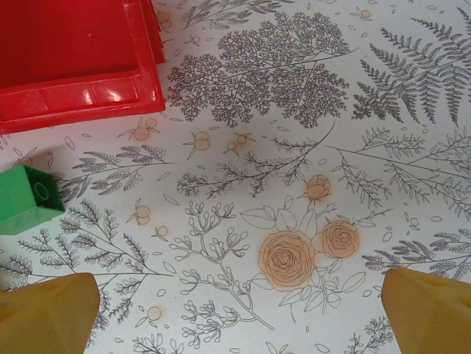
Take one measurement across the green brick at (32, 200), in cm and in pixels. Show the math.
Real span ~ 4.1 cm
Edge pixels: (32, 168), (32, 226)
Span in pixels = 226 - 168 = 58 px
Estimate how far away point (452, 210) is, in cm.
20.9
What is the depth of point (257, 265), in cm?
20.0
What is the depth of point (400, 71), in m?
0.23
